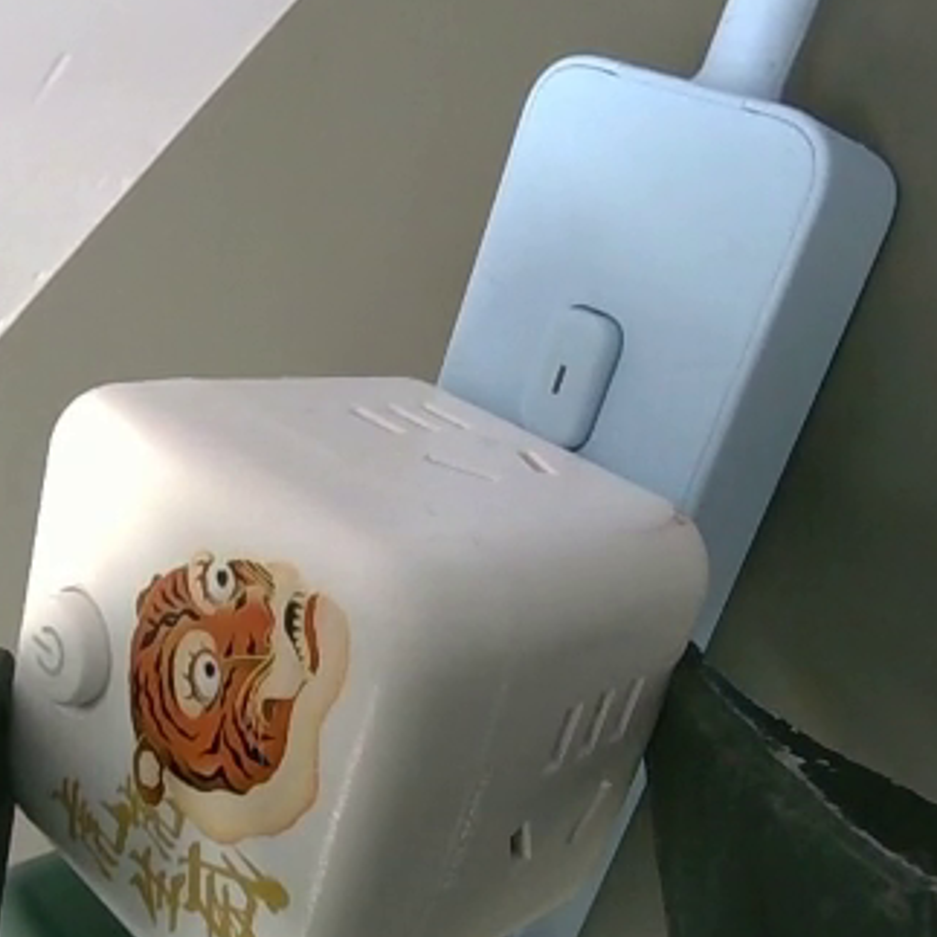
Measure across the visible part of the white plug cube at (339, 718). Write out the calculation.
Real size ≈ 7.3 cm
Opposite edges: (30, 593), (610, 829)
Size in pixels = sqrt((610 - 30)^2 + (829 - 593)^2) = 626 px
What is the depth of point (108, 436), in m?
0.114
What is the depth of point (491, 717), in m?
0.104
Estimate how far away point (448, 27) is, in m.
0.200
